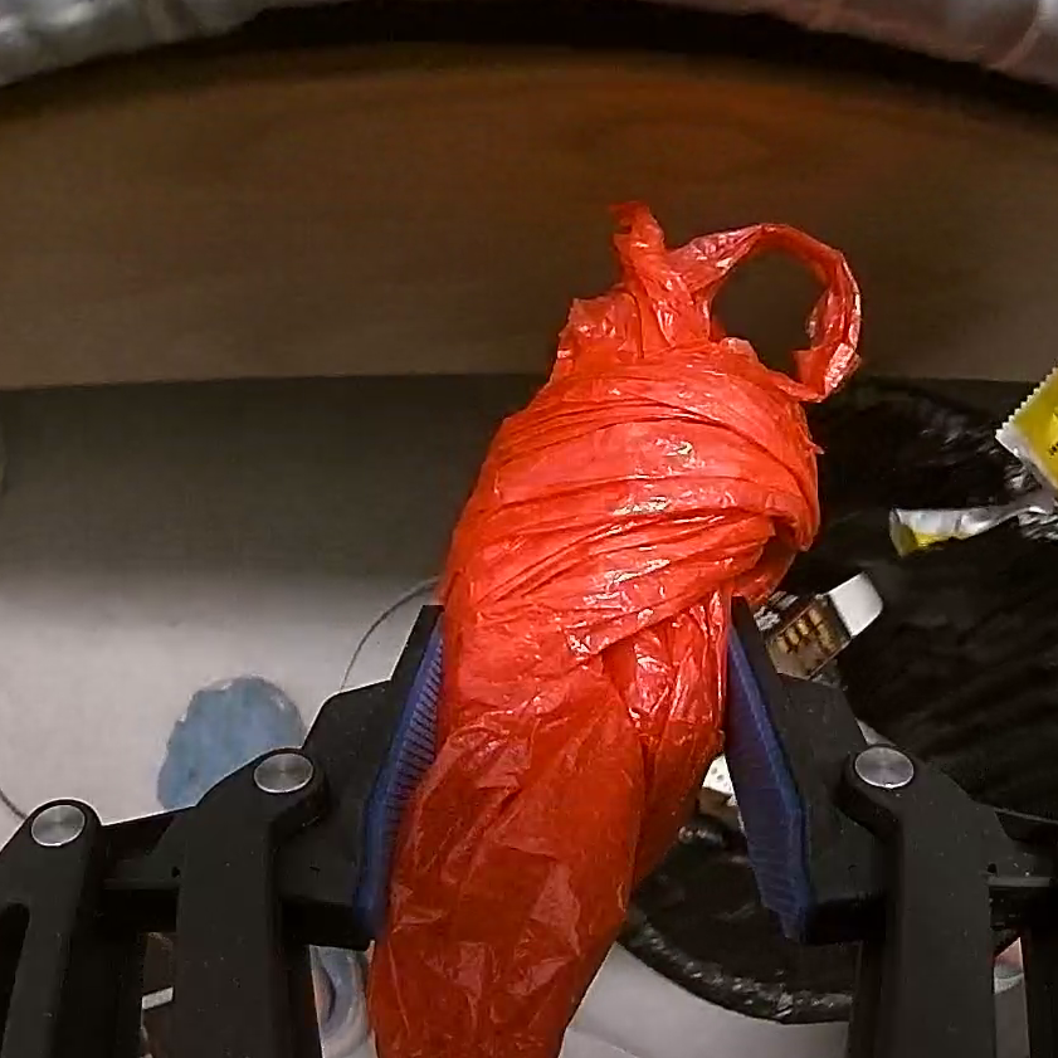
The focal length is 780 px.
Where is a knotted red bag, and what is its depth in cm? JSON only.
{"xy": [600, 627], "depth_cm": 9.6}
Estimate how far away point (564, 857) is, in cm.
7.8
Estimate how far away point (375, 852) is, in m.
0.068
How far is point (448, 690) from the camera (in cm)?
9.6
